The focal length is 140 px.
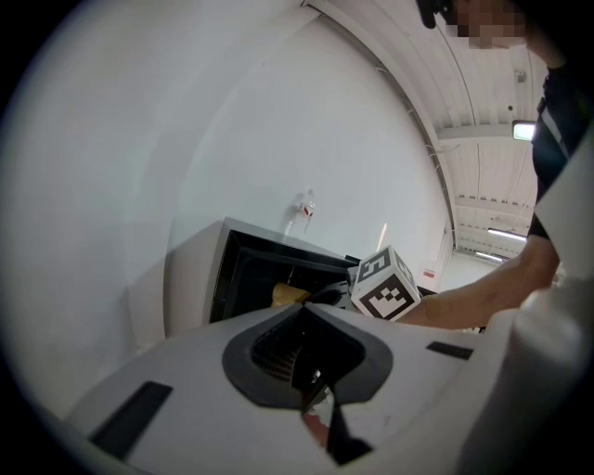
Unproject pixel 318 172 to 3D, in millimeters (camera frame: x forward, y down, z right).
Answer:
(644, -313, 94)

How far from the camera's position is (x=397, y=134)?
933 mm

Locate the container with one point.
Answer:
(288, 295)

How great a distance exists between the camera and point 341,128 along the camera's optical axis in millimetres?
656

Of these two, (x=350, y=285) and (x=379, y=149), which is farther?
(x=379, y=149)

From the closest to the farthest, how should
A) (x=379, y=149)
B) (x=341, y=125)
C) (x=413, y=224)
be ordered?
1. (x=341, y=125)
2. (x=379, y=149)
3. (x=413, y=224)

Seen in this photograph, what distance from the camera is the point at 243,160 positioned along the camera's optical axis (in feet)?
1.579

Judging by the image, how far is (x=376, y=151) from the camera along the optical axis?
0.819 m

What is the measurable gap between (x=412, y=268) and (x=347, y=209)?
60.60 inches

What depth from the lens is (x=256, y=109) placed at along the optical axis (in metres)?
0.450

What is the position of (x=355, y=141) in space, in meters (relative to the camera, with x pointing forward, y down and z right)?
(0.716, -0.570, 0.334)

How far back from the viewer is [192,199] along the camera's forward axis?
42.2 cm

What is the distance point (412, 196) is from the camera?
3.896ft

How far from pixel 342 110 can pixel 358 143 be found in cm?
21.8

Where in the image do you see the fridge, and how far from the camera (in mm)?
(240, 270), 201 mm

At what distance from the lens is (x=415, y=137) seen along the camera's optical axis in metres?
1.116

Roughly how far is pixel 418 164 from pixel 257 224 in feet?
5.905

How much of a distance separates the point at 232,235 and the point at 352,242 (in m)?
0.780

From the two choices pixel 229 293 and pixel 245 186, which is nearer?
pixel 229 293
